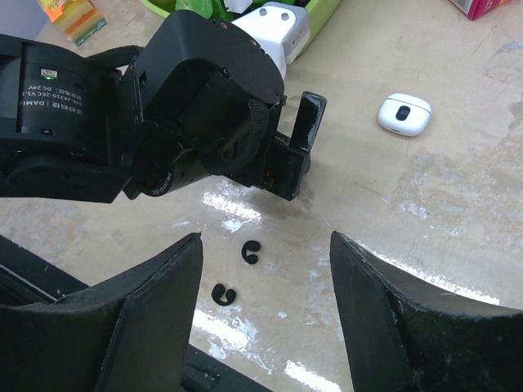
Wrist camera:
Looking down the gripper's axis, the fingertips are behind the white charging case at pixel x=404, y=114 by 21.7 cm.
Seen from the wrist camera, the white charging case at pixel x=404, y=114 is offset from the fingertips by 15.1 cm to the right.
